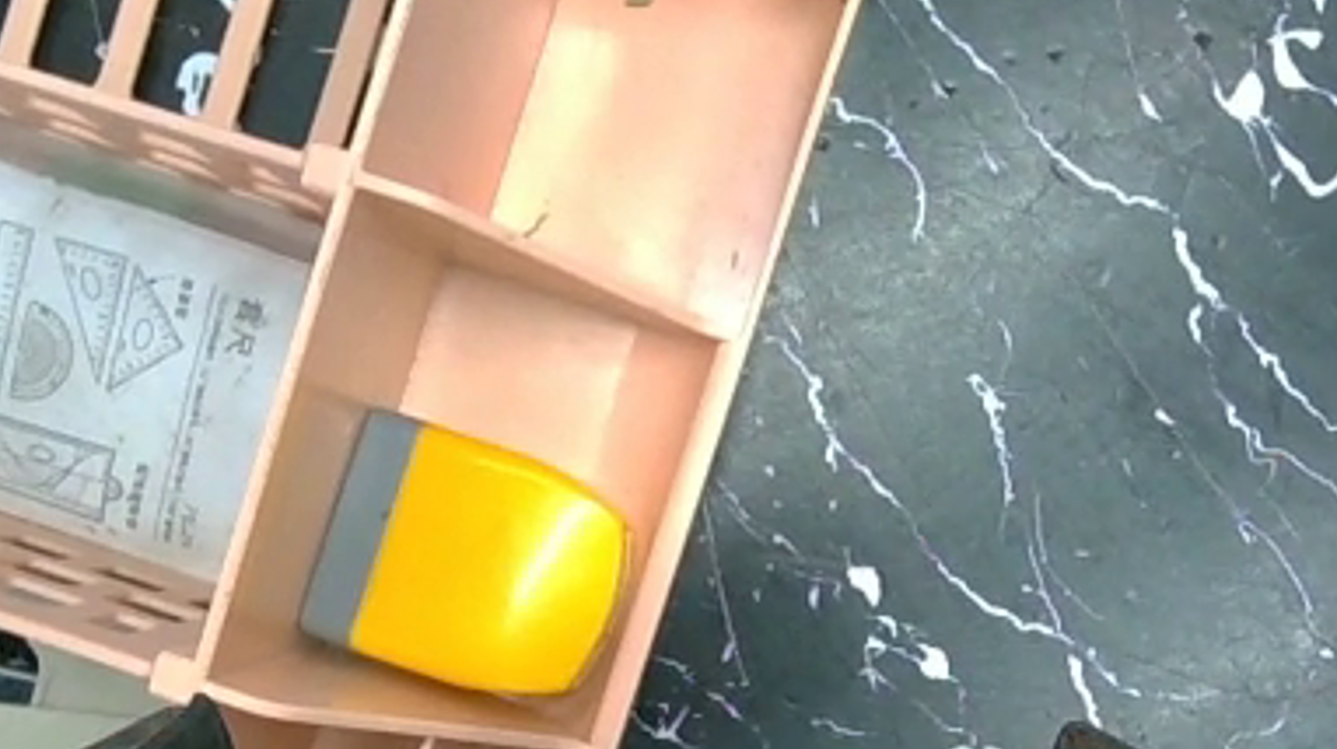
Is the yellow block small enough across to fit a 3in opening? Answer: Yes.
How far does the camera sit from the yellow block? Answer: 9.5in.
